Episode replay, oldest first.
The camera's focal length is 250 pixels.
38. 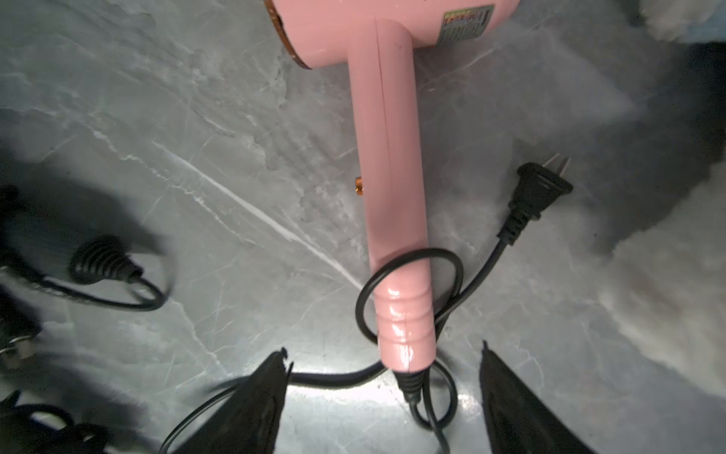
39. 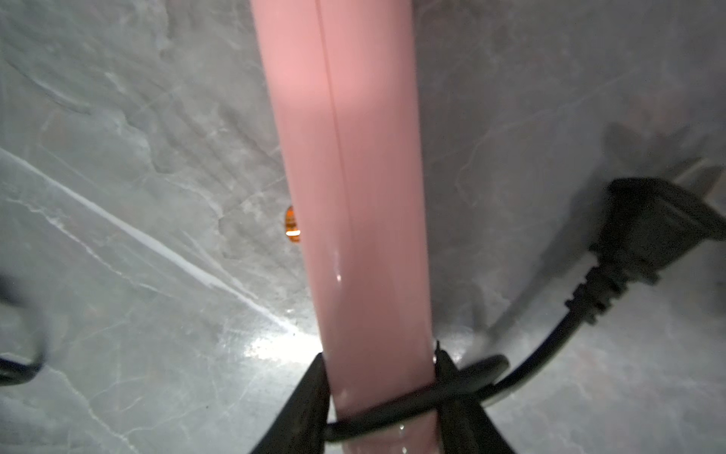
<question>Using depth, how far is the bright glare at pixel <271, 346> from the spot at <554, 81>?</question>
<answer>It comes to 14.2 cm.</answer>
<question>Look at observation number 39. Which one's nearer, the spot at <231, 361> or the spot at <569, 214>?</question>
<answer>The spot at <569, 214>, it seems.</answer>
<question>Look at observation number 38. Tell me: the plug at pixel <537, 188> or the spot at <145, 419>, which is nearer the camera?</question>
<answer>The plug at pixel <537, 188> is nearer the lens.</answer>
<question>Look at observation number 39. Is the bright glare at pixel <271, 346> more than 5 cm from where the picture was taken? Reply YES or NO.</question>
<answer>YES.</answer>
